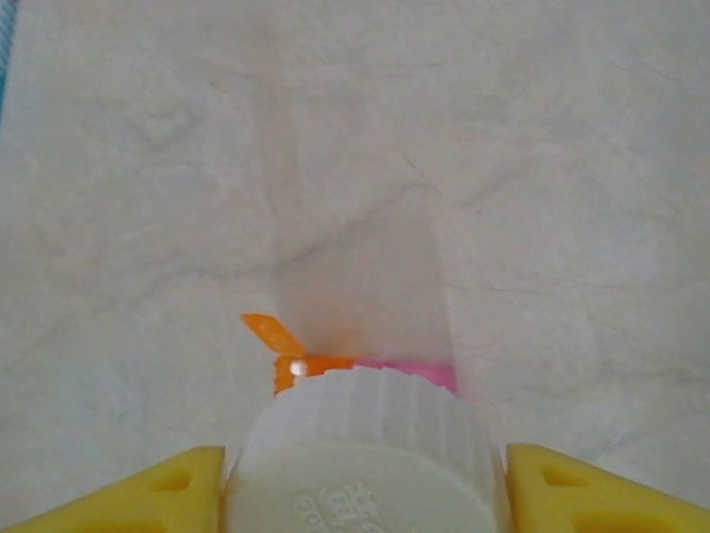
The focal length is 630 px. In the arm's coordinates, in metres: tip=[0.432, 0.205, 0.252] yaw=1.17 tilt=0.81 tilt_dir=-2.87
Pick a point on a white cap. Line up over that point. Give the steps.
White cap: at (365, 517)
Spot straight below the gripper: (359, 485)
Gap right in the image ~ 0.007 m
Gap up in the image ~ -0.001 m
Image right, in the arm's axes = (cos(yaw), sin(yaw)) = (cos(1.17), sin(1.17)) = (0.390, 0.921)
Image up, in the arm's axes = (-sin(yaw), cos(yaw)) = (-0.921, 0.390)
Move = gap right * image right + gap up * image up = 0.007 * (0.390, 0.921) + (-0.001) * (-0.921, 0.390) = (0.004, 0.006) m
Goal = tip + move = (0.432, 0.205) + (0.004, 0.006) = (0.436, 0.211) m
Length of the move = sqrt(0.004**2 + 0.006**2) = 0.007 m
Already lined up (within 0.02 m)? 0.007 < 0.02, so yes
